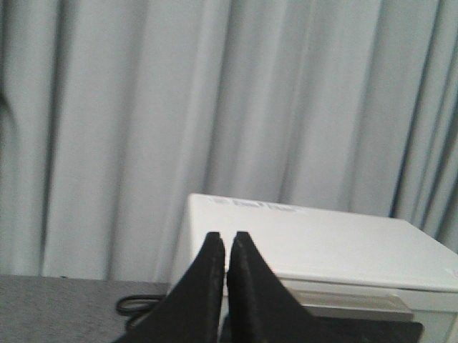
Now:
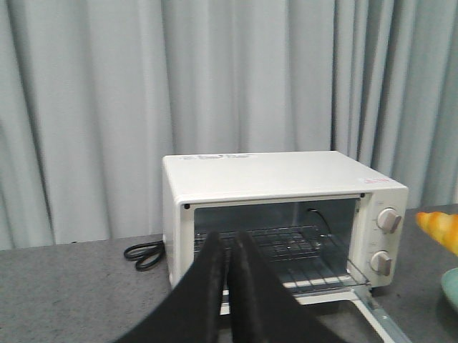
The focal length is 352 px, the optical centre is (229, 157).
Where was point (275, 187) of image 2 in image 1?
[333, 265]
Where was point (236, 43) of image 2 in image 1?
[298, 73]
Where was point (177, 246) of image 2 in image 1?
hidden
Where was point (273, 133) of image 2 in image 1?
[324, 187]
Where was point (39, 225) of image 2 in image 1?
[26, 249]
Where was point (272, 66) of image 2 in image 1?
[336, 107]
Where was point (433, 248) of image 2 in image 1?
out of view
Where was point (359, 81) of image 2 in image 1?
[439, 142]
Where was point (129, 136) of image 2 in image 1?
[154, 161]
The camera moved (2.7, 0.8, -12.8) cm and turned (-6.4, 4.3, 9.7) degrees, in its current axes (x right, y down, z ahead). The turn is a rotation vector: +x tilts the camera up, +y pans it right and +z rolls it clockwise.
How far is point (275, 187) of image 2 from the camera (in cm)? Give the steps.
Same point in image 1: (333, 265)
Lens distortion: small
Corrected for the turn = (333, 265) rotated by (6.4, -4.3, -9.7) degrees = (315, 206)
Disparity in x = 315 - 275 = 40 px
Pixels from centre = 315 - 229 = 86 px
Depth = (focal length × move right - pixels from centre × move ahead) / disparity = (352 × 2.7 - 86 × (-12.8)) / 40 = (950.4 - (-1100.8)) / 40 = 2051.2 / 40 = 51.3 cm
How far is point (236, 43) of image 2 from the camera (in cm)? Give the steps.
Same point in image 1: (298, 73)
Lens distortion: small
Corrected for the turn = (298, 73) rotated by (6.4, -4.3, -9.7) degrees = (254, 23)
Disparity in y = 23 - 43 = -20 px
Pixels from centre = 23 - 157 = -134 px
Depth = (focal length × move down - pixels from centre × move ahead) / disparity = (352 × 0.8 - (-134) × (-12.8)) / (-20) = (281.6 - 1715.2) / (-20) = -1433.6 / (-20) = 71.7 cm
